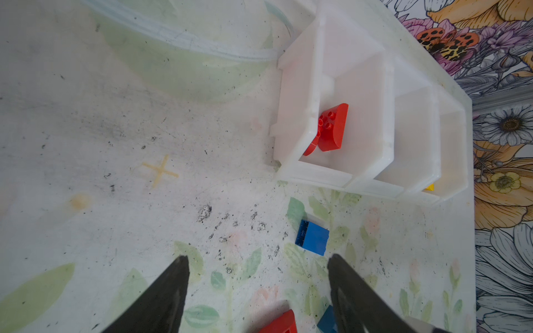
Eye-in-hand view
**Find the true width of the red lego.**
Approx. 1.1in.

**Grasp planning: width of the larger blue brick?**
Approx. 1.6in.

